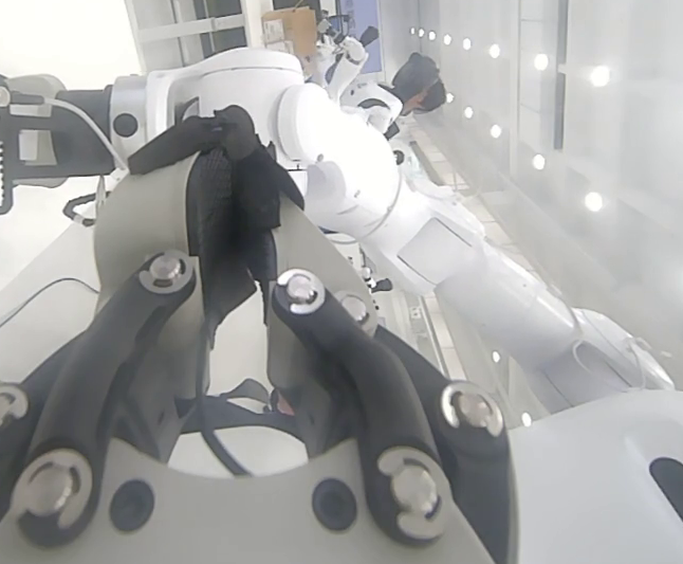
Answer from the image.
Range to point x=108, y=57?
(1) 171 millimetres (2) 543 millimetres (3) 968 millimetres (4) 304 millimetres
(2) 543 millimetres
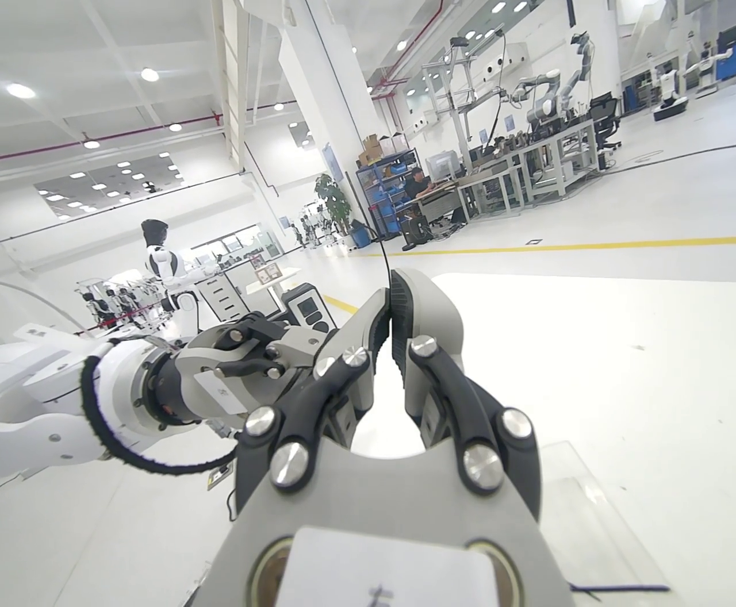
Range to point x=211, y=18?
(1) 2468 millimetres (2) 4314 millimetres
(2) 4314 millimetres
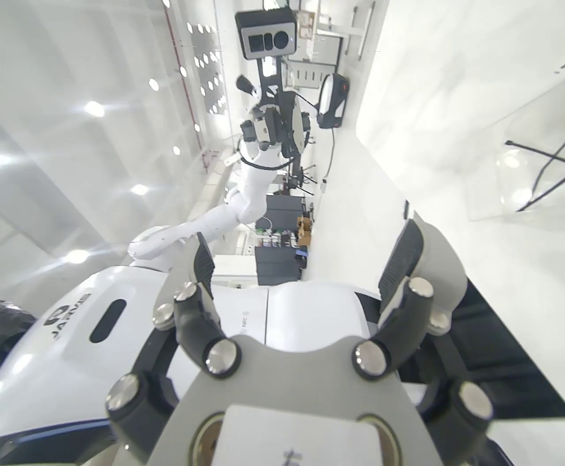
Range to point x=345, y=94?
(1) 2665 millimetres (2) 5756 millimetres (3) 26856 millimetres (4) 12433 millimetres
(1) 2665 millimetres
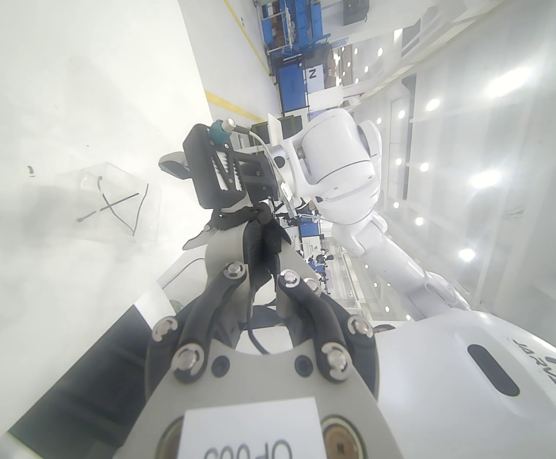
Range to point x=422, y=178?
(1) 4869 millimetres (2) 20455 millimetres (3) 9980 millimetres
(1) 4869 millimetres
